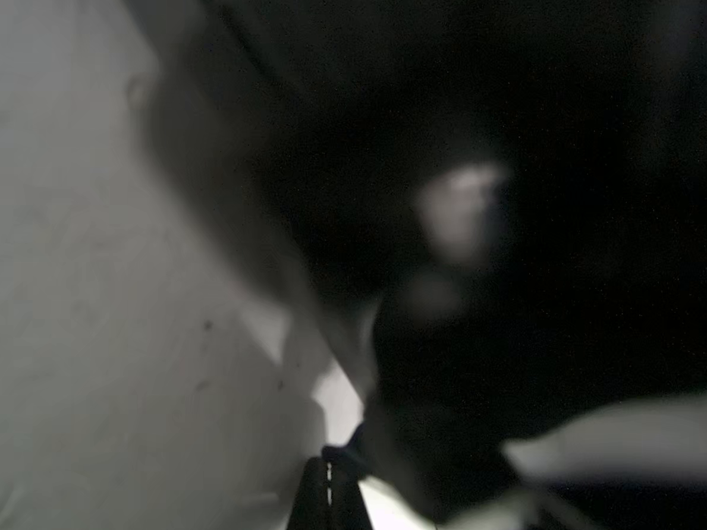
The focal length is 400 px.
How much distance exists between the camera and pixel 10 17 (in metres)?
0.03

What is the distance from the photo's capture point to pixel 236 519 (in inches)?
2.85

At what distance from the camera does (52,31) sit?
0.110 ft

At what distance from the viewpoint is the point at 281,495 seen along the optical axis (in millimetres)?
85

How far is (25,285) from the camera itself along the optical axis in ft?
0.12

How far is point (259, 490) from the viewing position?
0.253 feet

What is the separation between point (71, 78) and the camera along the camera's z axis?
3.5 cm

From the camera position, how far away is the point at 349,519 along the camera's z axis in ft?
0.24

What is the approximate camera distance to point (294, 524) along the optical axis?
0.227 ft
